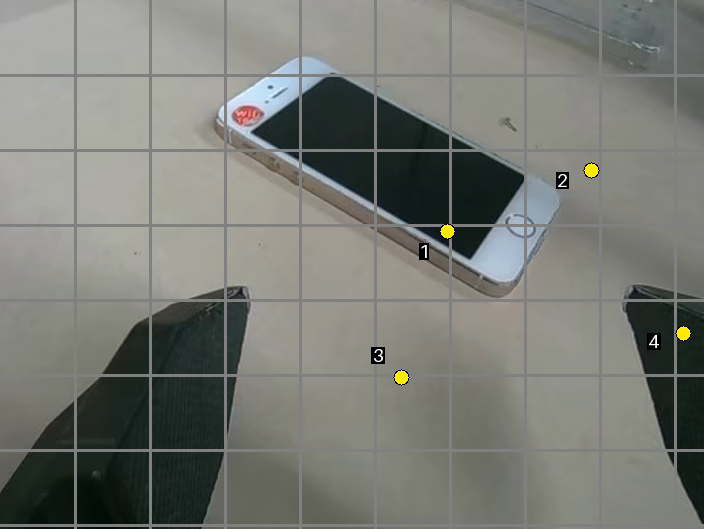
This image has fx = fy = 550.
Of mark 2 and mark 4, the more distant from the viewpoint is mark 2.
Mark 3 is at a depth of 14.1 centimeters.
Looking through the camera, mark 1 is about 17.2 centimeters away.
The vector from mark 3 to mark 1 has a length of 5.4 centimeters.
